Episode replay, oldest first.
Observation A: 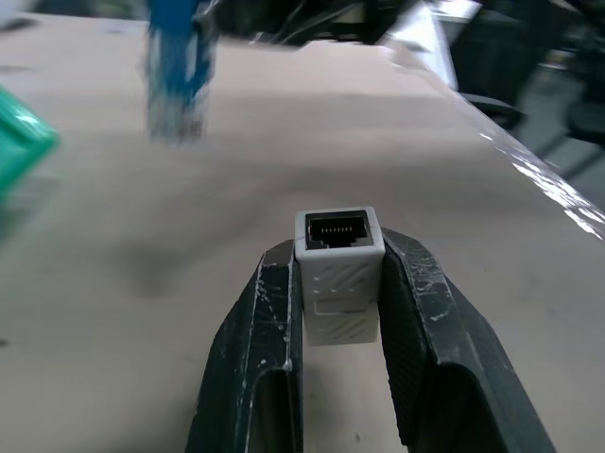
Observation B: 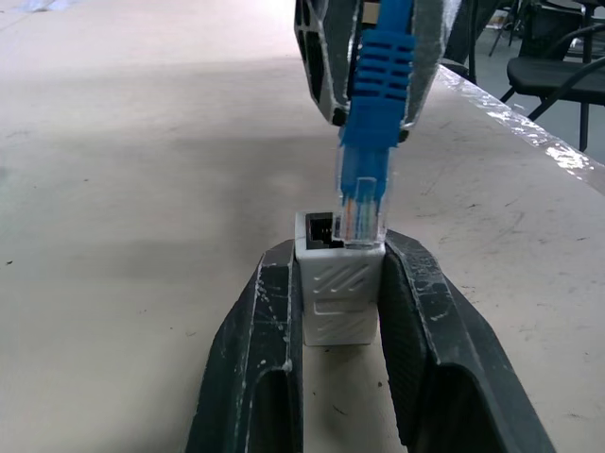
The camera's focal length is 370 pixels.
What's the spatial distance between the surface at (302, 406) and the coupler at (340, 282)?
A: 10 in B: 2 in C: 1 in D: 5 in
C
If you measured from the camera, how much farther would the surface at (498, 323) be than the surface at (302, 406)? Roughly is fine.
1 in
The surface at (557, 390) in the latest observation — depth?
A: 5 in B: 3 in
B
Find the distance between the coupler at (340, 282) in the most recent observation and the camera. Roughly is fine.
3 in
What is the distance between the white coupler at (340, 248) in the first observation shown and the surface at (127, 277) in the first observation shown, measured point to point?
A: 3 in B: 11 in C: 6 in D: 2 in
A
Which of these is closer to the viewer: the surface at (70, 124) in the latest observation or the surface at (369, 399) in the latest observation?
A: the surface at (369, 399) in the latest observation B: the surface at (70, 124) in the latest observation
A
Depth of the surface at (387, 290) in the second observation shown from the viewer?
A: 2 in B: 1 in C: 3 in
C
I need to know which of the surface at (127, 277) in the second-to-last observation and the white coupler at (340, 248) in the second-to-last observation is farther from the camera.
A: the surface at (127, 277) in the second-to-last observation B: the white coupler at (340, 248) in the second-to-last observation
A
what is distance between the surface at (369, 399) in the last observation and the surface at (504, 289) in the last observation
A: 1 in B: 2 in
B
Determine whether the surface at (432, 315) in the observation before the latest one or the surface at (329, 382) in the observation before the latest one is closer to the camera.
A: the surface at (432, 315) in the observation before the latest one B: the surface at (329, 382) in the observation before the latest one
A
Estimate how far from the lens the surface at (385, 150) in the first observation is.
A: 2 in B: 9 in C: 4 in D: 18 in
B
